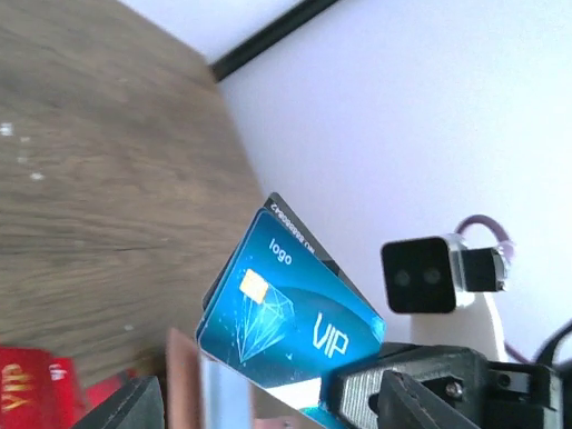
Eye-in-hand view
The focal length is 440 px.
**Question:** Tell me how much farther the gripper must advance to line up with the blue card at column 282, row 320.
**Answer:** about 0.056 m

